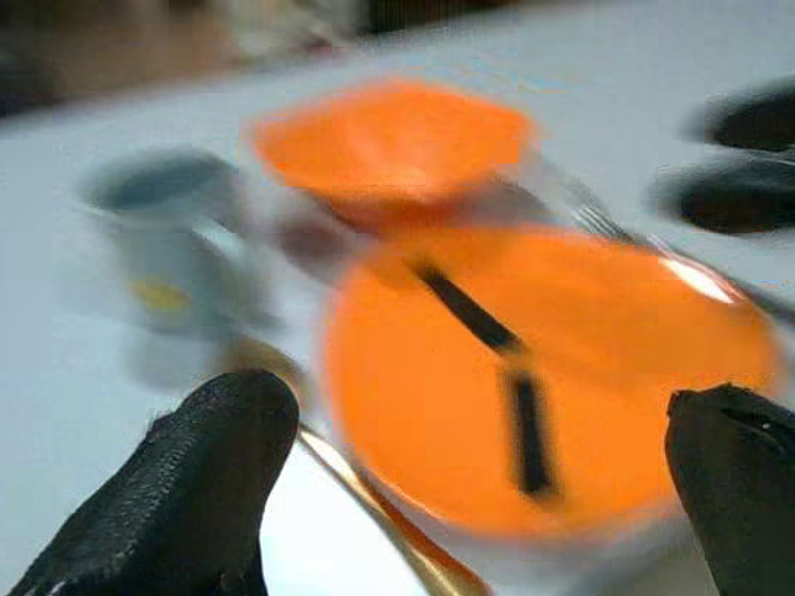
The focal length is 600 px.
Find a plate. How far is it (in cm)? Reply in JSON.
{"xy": [517, 426], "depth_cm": 28.0}
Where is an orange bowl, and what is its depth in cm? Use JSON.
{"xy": [388, 149], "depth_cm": 46.0}
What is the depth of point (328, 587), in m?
0.23
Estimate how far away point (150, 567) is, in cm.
5.9
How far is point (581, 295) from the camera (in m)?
0.35
